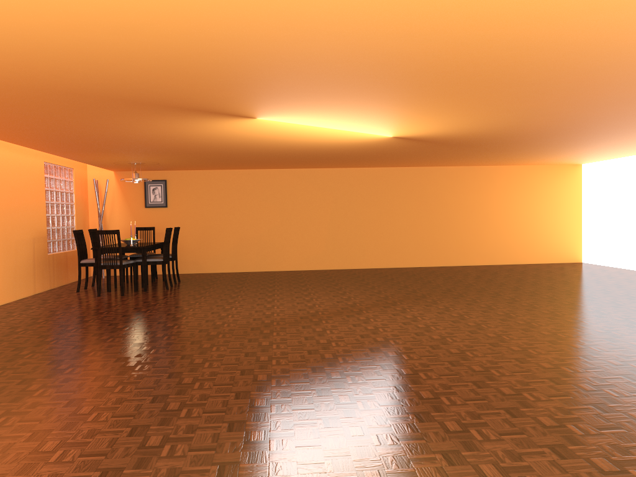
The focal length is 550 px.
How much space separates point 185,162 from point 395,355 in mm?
5207

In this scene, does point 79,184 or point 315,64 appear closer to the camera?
point 315,64

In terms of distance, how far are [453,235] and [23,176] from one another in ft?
21.6

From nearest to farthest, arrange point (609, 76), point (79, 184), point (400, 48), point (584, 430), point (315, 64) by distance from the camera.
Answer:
1. point (584, 430)
2. point (400, 48)
3. point (315, 64)
4. point (609, 76)
5. point (79, 184)

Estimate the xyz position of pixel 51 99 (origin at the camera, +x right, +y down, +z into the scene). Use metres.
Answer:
(-1.74, -0.91, 3.59)

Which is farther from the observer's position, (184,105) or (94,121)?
(94,121)

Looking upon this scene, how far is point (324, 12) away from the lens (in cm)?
217

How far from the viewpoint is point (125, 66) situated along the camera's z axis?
2.87 metres

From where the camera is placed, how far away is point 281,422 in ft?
8.07

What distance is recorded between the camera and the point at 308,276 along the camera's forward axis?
8.42 m

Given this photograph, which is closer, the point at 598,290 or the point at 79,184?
the point at 598,290

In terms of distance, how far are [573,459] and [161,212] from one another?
8.00 meters

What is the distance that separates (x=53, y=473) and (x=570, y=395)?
2328 mm

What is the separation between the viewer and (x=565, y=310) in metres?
5.04

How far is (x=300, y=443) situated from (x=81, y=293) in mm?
5569

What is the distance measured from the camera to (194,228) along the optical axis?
30.0 feet

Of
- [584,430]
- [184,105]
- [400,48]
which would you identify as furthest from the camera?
[184,105]

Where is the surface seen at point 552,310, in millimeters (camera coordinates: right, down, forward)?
(2165, 662, 5085)

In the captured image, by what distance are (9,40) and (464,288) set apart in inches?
216

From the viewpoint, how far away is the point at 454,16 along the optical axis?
224 cm

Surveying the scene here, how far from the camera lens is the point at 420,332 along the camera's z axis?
425 cm

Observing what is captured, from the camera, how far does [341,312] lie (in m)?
5.22

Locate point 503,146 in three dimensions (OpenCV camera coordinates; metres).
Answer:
(2.25, -1.12, 6.70)
